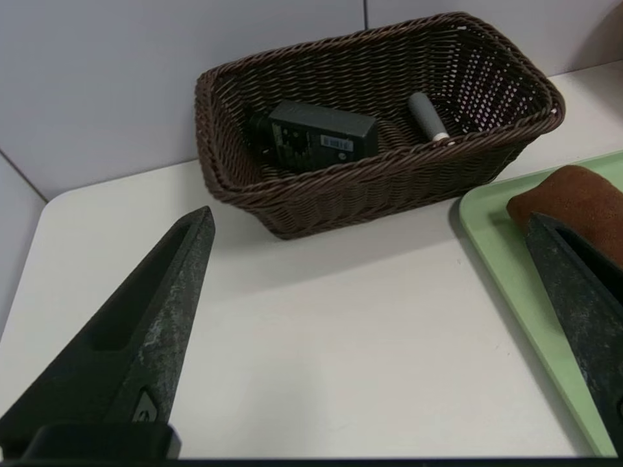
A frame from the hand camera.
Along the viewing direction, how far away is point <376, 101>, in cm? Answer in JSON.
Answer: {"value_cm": 46.7}
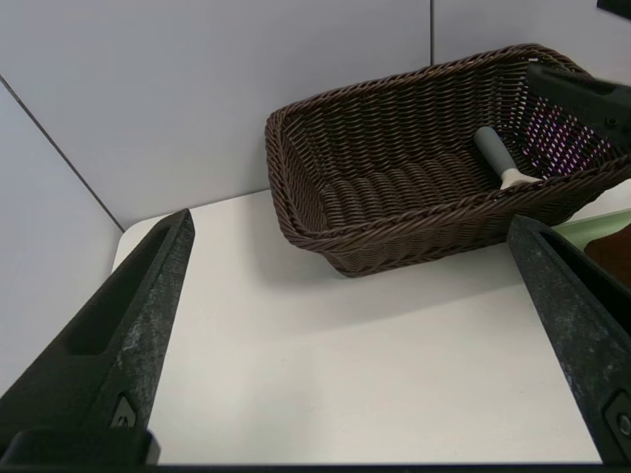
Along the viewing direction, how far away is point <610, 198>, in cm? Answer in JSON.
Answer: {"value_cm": 40.9}
